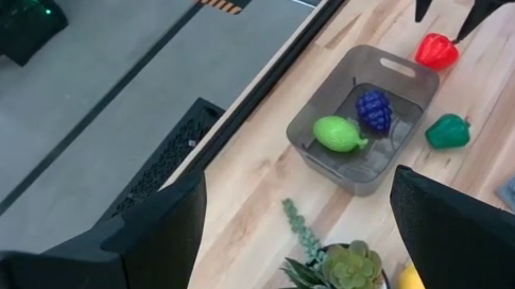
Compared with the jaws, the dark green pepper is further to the right in the image.
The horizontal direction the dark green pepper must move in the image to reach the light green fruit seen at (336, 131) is left.
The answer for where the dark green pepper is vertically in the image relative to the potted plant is up.
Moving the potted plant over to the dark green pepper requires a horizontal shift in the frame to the right.
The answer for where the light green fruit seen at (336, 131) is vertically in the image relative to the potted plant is up.
